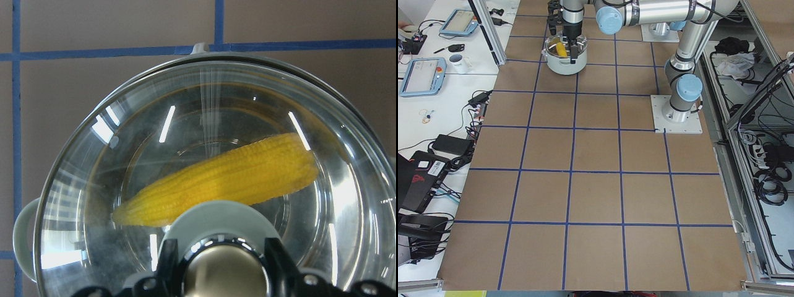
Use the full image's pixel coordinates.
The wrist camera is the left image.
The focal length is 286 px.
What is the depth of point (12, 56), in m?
0.342
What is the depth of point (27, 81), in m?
0.340
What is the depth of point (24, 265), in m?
0.211
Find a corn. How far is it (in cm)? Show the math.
Position in the image: (223, 179)
Opposite edges: (114, 220), (312, 154)
Span in the image = √((312 - 114)² + (220 - 154)²) = 209 px
Physical span ≈ 17.5 cm
Distance = focal length · physical span / span in the image = 286 · 17.5 / 209 = 23.9 cm
